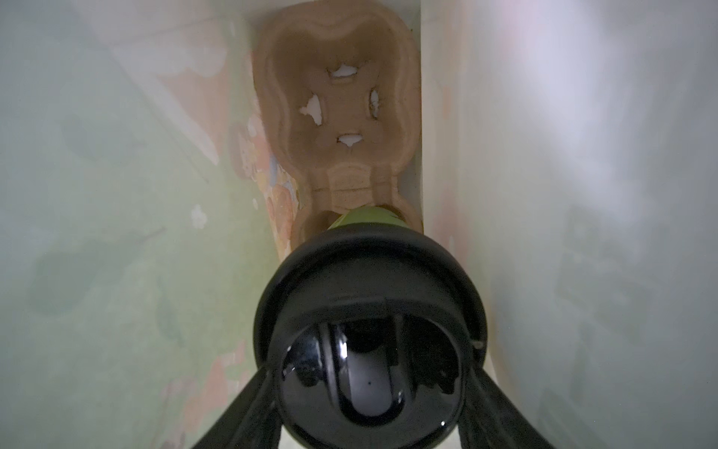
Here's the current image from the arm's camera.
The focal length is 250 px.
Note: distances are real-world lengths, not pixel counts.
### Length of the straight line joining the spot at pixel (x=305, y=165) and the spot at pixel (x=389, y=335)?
14.7 cm

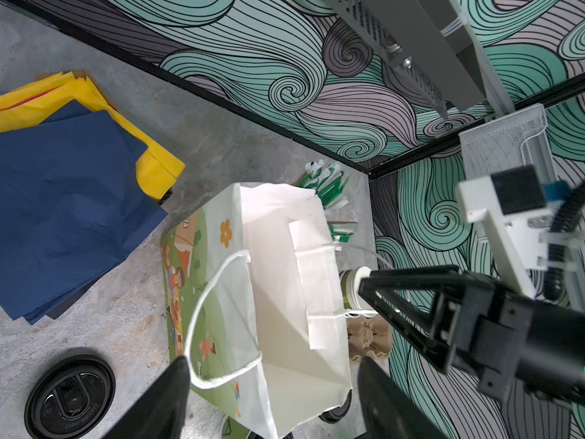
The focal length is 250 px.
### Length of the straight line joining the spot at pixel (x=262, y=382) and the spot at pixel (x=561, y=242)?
23.9 cm

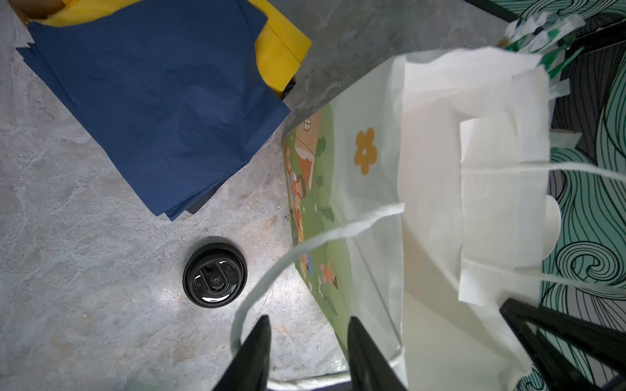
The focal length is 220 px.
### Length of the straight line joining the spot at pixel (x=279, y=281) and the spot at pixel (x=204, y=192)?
19.6 cm

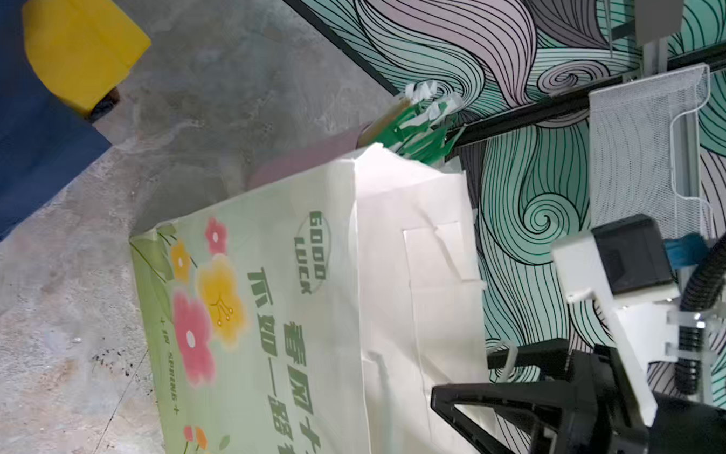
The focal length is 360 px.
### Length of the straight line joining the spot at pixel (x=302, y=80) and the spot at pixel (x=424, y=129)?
28.0 cm

